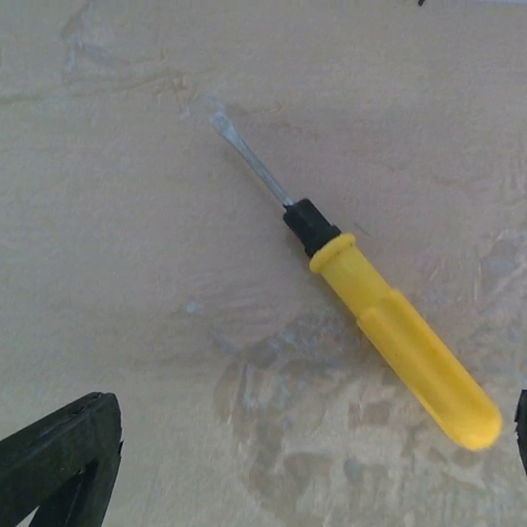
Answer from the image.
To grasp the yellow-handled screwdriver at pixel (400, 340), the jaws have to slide right.
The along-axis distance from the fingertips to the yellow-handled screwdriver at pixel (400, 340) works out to 0.04 m.
